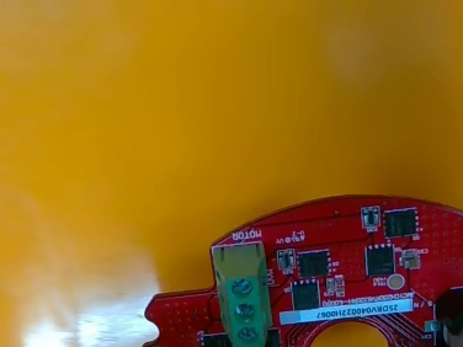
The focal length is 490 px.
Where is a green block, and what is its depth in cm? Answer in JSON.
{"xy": [241, 277], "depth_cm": 10.0}
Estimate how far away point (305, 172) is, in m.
0.122
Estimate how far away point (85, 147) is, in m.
0.115
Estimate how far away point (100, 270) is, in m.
0.129
